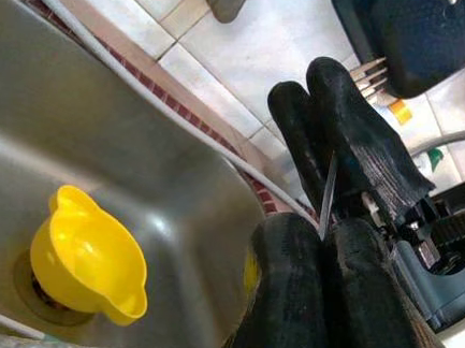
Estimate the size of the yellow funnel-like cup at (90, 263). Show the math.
Physical size ≈ 11.9 cm
Edges: (43, 223), (145, 310)
Apparent size = √((145 − 43)² + (310 − 223)²) = 134 px
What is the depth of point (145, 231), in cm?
56.7
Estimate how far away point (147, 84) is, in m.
0.457
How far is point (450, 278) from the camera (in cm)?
15.8
